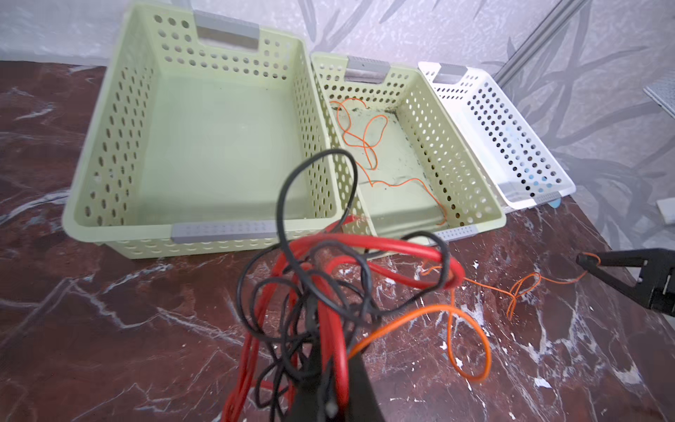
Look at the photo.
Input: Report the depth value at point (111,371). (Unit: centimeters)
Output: 19.7
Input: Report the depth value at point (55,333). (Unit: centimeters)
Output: 19.7
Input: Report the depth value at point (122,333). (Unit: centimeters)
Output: 21.0
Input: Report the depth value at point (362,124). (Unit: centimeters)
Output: 43.5
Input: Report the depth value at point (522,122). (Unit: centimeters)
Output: 47.3
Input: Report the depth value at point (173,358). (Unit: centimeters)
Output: 21.3
